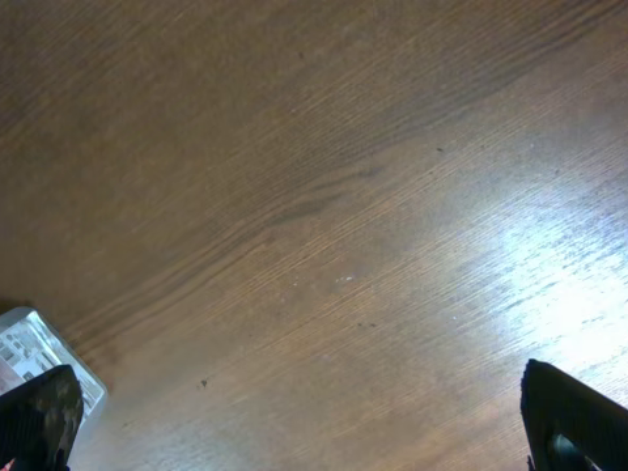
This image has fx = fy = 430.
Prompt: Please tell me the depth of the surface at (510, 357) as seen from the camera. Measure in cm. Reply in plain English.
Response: From the look of it, the surface at (510, 357) is 36.3 cm from the camera.

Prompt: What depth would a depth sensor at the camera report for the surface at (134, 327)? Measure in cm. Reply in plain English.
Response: In this image, the depth of the surface at (134, 327) is roughly 34.8 cm.

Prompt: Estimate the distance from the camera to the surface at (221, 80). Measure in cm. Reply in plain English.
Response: The z-distance from the camera to the surface at (221, 80) is 30.3 cm.

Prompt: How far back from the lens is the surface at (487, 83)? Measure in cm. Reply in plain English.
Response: The surface at (487, 83) sits 31.0 cm from the camera.

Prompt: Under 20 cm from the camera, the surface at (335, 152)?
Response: No.

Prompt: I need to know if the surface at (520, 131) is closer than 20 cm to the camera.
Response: No.

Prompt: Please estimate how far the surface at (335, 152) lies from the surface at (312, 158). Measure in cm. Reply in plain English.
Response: A string stretched from the surface at (335, 152) to the surface at (312, 158) would measure 1.8 cm.

